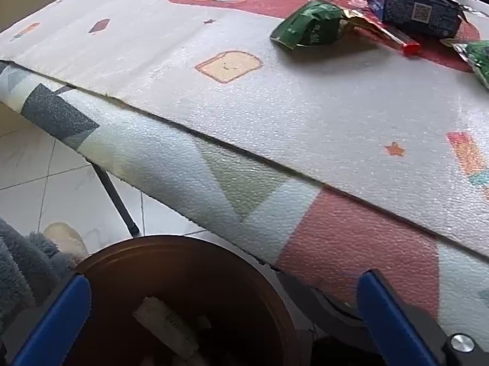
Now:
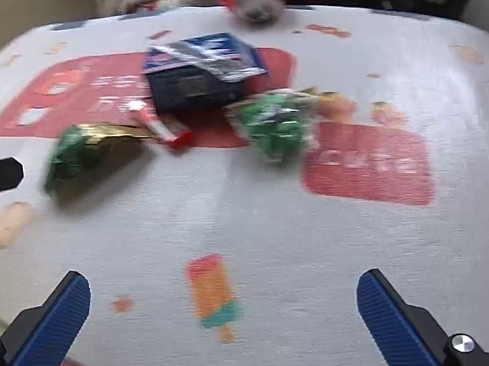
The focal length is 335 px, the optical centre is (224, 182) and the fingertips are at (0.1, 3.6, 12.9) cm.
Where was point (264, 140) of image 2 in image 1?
[485, 67]
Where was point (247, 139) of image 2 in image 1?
[468, 65]
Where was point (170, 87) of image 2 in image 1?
[404, 6]
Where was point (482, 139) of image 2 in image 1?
out of view
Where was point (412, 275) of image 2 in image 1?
out of view
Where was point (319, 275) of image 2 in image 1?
out of view
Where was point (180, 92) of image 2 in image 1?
[409, 13]
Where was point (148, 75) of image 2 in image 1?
out of view
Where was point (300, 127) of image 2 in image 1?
out of view
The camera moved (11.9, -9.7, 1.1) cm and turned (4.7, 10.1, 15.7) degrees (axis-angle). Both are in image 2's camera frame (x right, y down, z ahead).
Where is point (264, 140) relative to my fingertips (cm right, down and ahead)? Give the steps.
Same point in image 1: (485, 67)
Lens distortion: too large to triangulate
Depth by eye ~ 23.1 cm
Right of the camera = (x - centre x) * depth / focal length = (264 - 224) * 23.1 / 335 = 2.8 cm
Down from the camera = (y - centre y) * depth / focal length = (140 - 182) * 23.1 / 335 = -2.9 cm
From the fingertips = (right, down, depth) - fingertips = (2.8, -2.9, 23.1) - (0.1, 3.6, 12.9) = (2.7, -6.5, 10.2) cm
Would the fingertips close on that exact spot? no
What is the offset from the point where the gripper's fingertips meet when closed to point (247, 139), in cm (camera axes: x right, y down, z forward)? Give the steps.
Same point in image 1: (468, 65)
Lens distortion: too large to triangulate
Depth by eye ~ 25.9 cm
Right of the camera = (x - centre x) * depth / focal length = (247 - 224) * 25.9 / 335 = 1.8 cm
Down from the camera = (y - centre y) * depth / focal length = (139 - 182) * 25.9 / 335 = -3.3 cm
From the fingertips = (right, down, depth) - fingertips = (1.8, -3.3, 25.9) - (0.1, 3.6, 12.9) = (1.7, -6.9, 13.0) cm
Would the fingertips close on that exact spot? no
